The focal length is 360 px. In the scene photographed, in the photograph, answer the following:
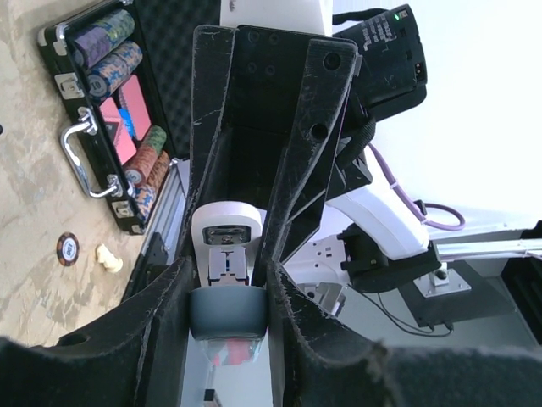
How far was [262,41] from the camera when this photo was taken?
0.18 metres

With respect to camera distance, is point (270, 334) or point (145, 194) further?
point (145, 194)

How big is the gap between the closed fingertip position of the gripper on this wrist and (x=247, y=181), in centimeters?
7.8

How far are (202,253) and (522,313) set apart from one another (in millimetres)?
4235

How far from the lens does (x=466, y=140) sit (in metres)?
0.82

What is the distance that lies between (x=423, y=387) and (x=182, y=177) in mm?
854

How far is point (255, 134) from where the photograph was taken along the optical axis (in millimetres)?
202

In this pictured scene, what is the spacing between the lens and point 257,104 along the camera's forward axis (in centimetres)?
19.5

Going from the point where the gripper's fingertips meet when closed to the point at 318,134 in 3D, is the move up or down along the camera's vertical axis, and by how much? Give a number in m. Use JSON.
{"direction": "up", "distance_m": 0.058}

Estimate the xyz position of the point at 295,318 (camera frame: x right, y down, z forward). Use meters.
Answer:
(0.006, 0.027, 0.087)

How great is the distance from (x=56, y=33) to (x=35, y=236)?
21.5cm

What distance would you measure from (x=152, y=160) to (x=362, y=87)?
40.9cm

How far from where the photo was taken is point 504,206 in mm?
943

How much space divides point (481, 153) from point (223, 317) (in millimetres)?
903

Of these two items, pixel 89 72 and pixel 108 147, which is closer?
pixel 89 72

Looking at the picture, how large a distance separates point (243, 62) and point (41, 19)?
345 mm

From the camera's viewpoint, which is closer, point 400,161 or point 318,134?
point 318,134

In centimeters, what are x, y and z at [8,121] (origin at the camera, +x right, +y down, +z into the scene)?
(-25.4, -7.9, 33.4)

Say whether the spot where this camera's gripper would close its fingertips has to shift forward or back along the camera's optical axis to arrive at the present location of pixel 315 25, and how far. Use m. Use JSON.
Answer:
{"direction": "forward", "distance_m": 0.037}

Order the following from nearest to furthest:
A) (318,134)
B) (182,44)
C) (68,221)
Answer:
(318,134) < (68,221) < (182,44)

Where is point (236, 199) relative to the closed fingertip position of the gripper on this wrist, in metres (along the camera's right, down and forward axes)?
(-0.004, -0.028, 0.073)

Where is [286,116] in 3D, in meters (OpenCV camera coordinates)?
(0.008, -0.046, 0.196)

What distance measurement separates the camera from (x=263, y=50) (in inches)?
7.20

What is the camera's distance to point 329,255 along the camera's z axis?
53.6cm

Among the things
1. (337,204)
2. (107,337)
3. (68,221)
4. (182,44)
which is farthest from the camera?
(182,44)

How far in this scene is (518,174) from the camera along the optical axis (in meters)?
0.89

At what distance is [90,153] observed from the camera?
1.501ft
